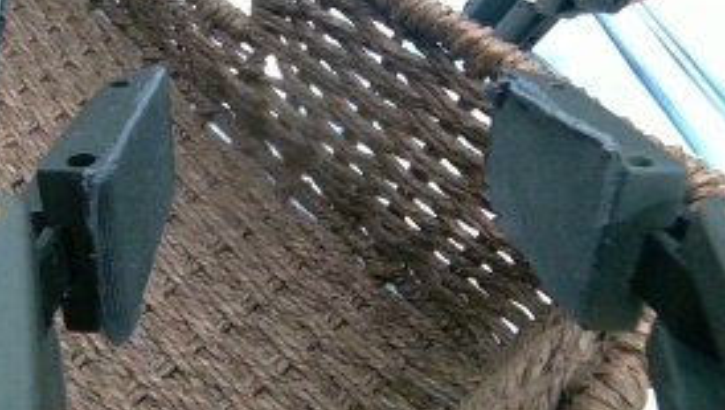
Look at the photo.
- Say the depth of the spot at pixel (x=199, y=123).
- around 25.3 centimetres
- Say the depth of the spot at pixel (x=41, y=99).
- around 24.5 centimetres
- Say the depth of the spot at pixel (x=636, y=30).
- around 35.0 centimetres
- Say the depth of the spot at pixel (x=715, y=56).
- around 34.9 centimetres
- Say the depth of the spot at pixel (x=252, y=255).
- around 22.5 centimetres
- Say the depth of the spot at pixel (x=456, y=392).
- around 21.5 centimetres
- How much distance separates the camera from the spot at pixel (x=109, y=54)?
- around 26.5 centimetres
